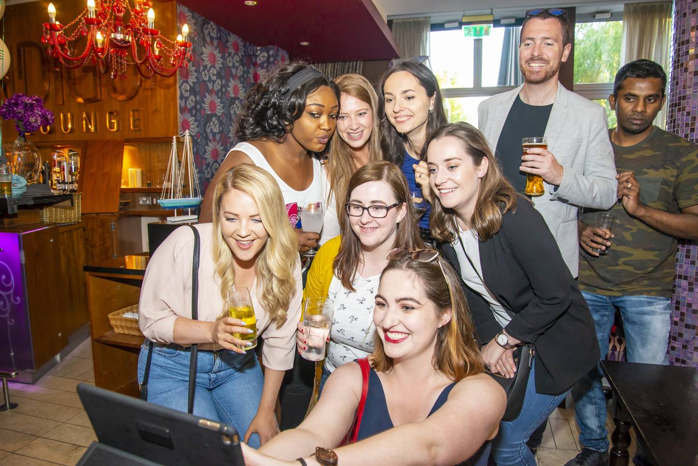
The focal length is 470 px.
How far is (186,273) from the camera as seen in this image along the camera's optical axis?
5.98 ft

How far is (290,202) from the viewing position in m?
2.40

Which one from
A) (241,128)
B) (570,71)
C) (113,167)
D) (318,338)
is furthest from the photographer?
(570,71)

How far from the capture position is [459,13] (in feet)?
24.8

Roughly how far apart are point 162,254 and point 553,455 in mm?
2508

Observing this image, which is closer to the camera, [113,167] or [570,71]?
[113,167]

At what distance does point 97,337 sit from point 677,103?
12.5 feet

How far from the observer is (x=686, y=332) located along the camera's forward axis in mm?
2791

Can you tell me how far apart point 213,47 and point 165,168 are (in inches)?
65.2

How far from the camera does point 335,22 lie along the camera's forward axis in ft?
18.9

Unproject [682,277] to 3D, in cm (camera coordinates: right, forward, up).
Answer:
(196, 278, -26)

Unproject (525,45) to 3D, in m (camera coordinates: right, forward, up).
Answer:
(0.81, 2.17, 0.86)

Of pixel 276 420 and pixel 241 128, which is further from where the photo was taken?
pixel 241 128

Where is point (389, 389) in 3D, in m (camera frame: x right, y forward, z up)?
(0.13, 1.53, -0.51)

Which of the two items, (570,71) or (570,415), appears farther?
(570,71)

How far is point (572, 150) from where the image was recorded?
2.13 metres

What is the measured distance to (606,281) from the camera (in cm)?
253

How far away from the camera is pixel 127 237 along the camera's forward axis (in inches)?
223

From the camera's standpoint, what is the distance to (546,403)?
179 cm

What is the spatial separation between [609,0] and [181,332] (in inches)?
303

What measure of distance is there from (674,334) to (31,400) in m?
4.30

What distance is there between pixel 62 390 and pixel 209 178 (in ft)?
10.4

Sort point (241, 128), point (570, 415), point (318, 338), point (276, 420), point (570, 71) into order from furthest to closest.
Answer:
point (570, 71) → point (570, 415) → point (241, 128) → point (276, 420) → point (318, 338)
